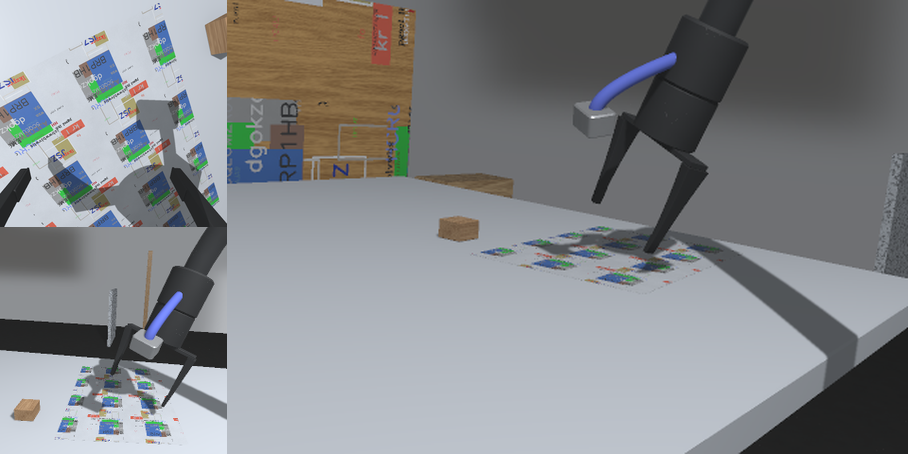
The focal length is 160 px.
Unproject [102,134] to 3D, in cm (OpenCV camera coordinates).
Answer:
(-1.2, 2.1, 16.0)

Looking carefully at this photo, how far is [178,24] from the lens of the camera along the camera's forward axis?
17.0 cm

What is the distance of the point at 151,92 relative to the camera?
173 mm

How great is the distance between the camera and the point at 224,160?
0.247 metres

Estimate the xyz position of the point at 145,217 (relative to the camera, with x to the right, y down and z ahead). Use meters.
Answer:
(0.041, 0.136, 0.208)

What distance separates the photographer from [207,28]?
0.598ft

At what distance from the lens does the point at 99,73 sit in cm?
14.7

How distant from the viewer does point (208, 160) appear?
0.232 meters

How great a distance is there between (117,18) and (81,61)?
0.052 metres

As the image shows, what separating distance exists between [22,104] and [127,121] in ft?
0.336

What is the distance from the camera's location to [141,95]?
169mm

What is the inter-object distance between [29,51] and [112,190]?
0.538 feet

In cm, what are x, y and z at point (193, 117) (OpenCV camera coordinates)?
(9.9, 0.5, 20.4)

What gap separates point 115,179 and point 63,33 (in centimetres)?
15.6

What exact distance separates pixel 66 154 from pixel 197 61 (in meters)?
0.179

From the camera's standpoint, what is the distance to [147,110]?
176 mm

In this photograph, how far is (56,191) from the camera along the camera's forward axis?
0.153 meters

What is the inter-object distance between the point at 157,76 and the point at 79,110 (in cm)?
9.1
